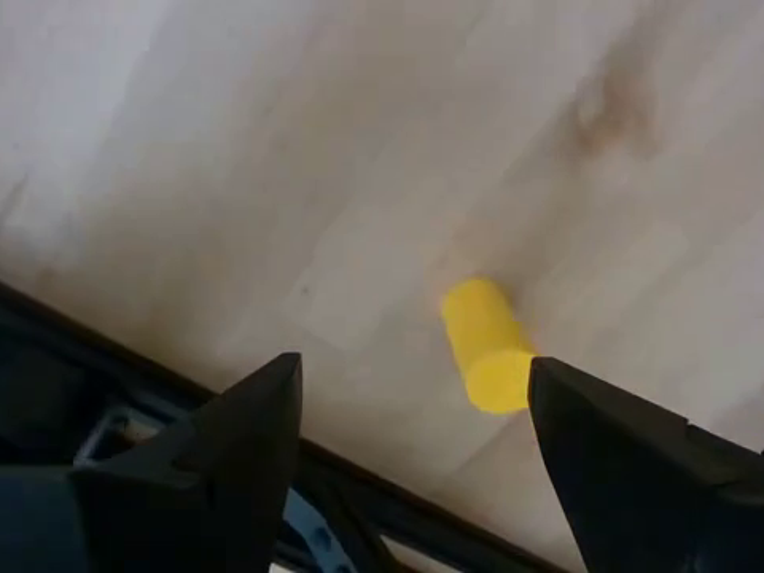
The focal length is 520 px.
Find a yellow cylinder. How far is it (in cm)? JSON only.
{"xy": [492, 350], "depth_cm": 19.5}
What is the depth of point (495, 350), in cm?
19.4
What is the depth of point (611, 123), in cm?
21.3
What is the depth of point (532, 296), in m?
0.25
